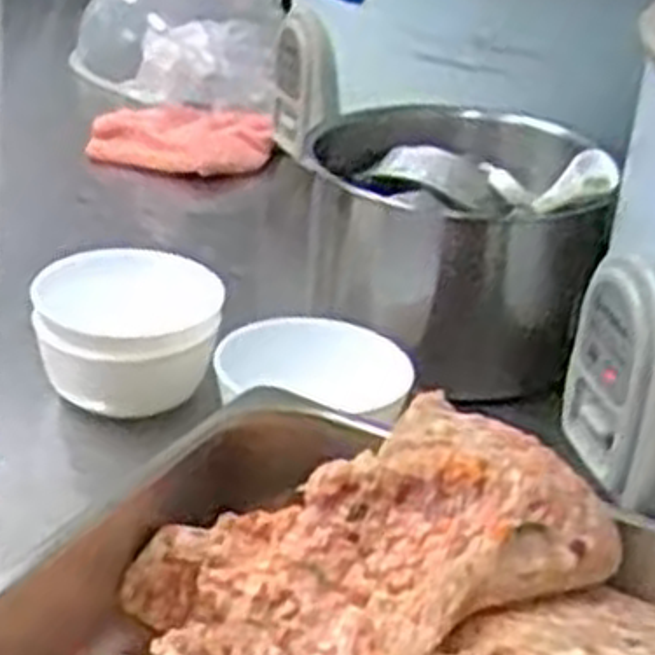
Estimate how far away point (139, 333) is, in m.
0.701
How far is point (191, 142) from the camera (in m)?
1.117
